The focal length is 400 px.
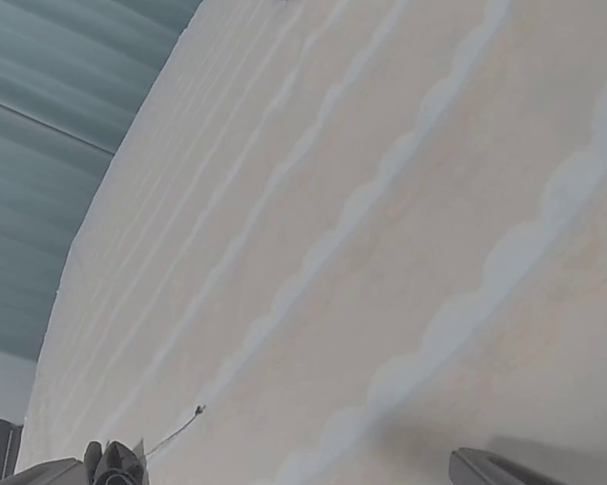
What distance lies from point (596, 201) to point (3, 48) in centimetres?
184.4

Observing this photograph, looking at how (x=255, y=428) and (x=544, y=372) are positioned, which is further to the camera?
(x=255, y=428)

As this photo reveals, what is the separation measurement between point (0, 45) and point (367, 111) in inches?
68.09

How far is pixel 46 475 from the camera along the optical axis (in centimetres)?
7.2

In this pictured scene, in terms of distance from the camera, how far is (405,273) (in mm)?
148

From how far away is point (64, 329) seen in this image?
31.36 inches

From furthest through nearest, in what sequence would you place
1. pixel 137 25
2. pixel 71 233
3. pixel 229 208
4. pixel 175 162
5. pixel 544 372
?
pixel 71 233, pixel 137 25, pixel 175 162, pixel 229 208, pixel 544 372

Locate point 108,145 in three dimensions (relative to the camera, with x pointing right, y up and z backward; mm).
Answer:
(-844, 436, -1617)

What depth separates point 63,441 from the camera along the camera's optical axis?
1.554 ft

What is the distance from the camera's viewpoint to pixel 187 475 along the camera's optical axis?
205 mm

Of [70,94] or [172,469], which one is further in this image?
[70,94]

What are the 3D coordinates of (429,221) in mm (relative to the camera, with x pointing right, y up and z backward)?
(47, 8, -148)

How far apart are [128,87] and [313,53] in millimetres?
1498

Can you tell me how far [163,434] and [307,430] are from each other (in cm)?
14.5

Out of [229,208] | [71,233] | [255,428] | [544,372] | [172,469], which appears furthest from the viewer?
[71,233]

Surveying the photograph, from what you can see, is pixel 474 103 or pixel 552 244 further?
pixel 474 103

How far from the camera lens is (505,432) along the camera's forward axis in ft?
0.32

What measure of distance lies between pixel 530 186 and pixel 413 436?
86mm

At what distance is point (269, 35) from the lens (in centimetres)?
38.4

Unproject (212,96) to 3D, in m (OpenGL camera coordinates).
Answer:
(-0.108, 0.180, -0.470)

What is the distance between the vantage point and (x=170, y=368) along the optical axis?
0.28 m

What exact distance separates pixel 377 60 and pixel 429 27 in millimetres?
35

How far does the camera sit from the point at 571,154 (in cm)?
11.1
